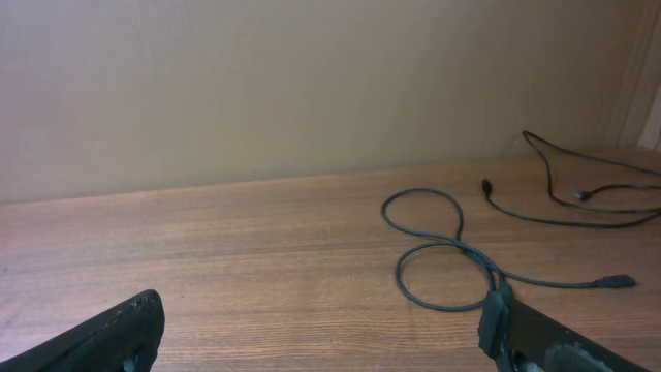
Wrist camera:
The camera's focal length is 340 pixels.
What distance is the small plug at (621, 280) from the robot's fingertips?
(A) 67.4 centimeters (B) 37.2 centimeters
(B)
